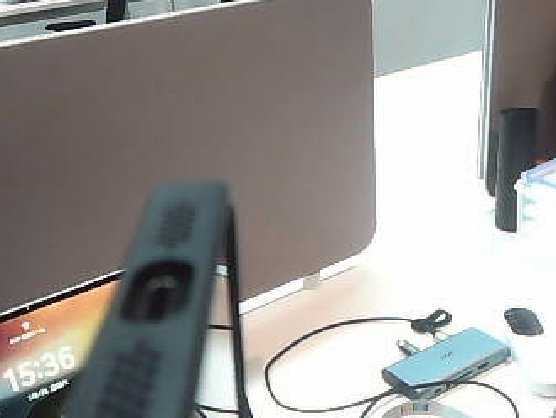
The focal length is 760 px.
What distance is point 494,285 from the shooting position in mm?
904

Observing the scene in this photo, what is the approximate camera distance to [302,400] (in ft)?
2.39

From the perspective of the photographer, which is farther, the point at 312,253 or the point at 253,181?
the point at 312,253

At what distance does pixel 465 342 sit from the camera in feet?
2.52

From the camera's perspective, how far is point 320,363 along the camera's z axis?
78.3 centimetres

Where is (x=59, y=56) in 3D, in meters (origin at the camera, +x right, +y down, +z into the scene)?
(-0.188, -0.131, 0.669)

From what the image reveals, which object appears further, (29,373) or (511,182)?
(511,182)

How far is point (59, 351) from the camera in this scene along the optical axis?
563 mm

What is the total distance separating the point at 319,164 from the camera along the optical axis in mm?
872

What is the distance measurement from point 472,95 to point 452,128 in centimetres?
24.3

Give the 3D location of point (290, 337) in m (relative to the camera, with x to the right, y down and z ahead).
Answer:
(0.014, 0.142, 0.832)

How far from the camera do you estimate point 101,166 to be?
2.363 feet

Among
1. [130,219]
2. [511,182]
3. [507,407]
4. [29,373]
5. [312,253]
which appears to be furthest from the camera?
[511,182]

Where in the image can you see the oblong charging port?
(159,290)

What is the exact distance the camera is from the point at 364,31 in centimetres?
86.0

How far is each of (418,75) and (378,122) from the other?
405mm

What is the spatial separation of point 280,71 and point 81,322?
360 mm

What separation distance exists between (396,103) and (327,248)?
2.694 ft
